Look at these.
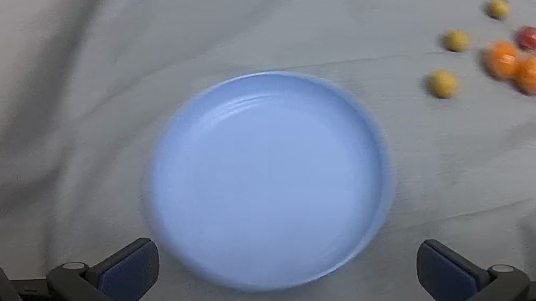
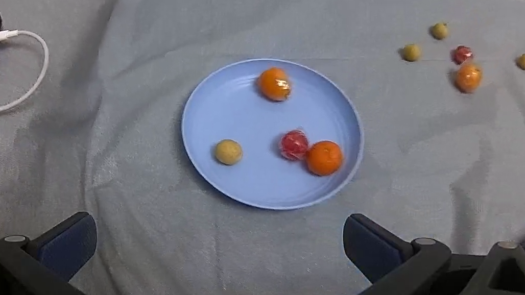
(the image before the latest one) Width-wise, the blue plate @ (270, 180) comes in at 20.1 centimetres.
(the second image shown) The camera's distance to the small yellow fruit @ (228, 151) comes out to 39.3 centimetres.
